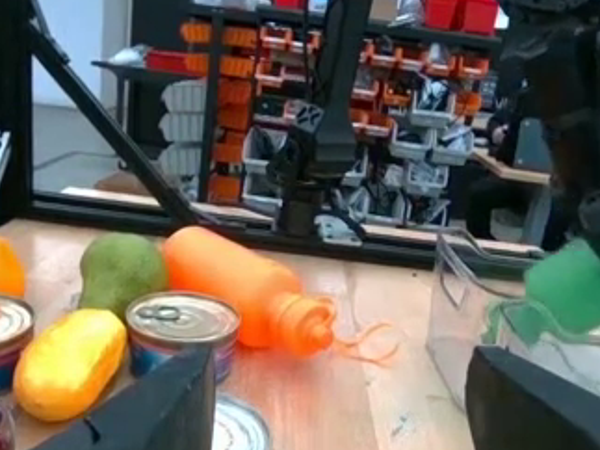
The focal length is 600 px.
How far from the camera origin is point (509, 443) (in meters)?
0.09

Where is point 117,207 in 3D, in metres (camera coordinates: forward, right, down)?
(0.804, -0.244, -0.023)

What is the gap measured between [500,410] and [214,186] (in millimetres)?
2876

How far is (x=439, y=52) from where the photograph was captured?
2395mm

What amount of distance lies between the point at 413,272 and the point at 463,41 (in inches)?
71.84

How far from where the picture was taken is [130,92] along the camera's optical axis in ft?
11.94

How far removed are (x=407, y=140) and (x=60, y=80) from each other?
6.369ft

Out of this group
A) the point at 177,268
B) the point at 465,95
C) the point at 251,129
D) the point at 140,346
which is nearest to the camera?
the point at 140,346

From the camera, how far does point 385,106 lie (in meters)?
2.51

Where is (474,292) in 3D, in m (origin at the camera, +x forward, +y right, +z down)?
(0.434, 0.124, 0.049)

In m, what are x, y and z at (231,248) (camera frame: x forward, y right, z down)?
(0.533, -0.061, 0.021)

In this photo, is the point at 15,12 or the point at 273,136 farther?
the point at 273,136

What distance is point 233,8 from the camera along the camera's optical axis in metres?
2.86

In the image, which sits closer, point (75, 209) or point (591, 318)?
point (591, 318)

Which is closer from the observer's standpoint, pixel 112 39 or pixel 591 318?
pixel 591 318

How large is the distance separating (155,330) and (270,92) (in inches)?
94.77

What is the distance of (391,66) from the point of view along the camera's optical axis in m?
2.43

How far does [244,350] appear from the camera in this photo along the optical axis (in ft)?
1.62

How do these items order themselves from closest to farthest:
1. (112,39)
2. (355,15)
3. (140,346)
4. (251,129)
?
(140,346)
(355,15)
(251,129)
(112,39)

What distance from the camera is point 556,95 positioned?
18.51 inches

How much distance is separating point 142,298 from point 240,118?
2446 millimetres

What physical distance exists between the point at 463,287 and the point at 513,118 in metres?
2.13

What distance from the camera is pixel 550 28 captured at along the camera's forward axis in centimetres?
47.4
